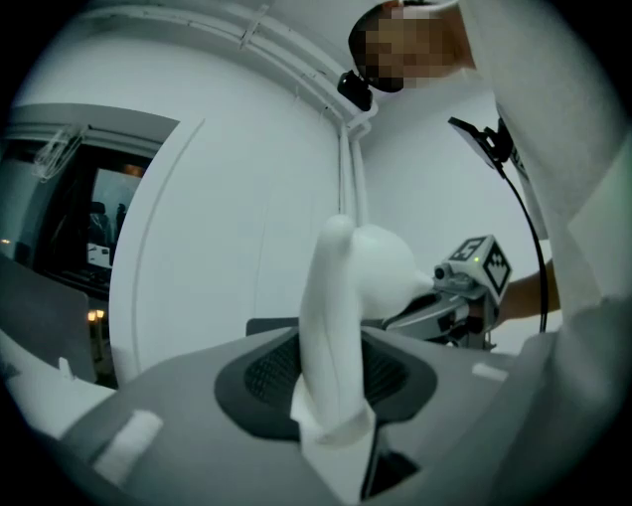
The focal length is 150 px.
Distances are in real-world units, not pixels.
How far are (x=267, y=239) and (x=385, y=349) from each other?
0.666 meters

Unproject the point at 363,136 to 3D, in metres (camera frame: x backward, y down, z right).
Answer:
(-1.472, -1.390, 0.558)

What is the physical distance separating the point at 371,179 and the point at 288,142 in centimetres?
82.2

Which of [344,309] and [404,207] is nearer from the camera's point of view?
[344,309]

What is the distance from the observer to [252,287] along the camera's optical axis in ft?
1.947

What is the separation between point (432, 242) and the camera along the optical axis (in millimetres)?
820

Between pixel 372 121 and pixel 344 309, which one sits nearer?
pixel 344 309

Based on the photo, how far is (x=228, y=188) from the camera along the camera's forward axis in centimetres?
57.3

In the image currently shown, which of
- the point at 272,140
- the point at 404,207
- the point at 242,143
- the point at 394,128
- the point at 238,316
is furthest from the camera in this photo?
the point at 394,128

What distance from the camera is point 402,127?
111.8cm

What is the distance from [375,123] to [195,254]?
7.038 ft

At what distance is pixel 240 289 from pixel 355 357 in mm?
584

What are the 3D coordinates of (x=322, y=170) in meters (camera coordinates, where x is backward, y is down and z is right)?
(-1.012, -0.605, 0.046)

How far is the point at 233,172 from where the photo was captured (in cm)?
59.2

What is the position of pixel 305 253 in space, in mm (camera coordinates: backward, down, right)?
(-802, 5, -56)

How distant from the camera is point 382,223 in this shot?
43.64 inches

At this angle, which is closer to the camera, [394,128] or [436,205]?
[436,205]

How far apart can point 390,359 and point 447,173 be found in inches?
52.56

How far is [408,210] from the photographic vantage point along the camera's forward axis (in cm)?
97.5

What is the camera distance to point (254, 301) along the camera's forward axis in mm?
588

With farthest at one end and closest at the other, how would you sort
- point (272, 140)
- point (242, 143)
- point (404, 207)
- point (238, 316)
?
point (404, 207) → point (272, 140) → point (242, 143) → point (238, 316)

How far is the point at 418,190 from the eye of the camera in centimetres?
94.2

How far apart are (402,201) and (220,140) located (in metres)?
1.237
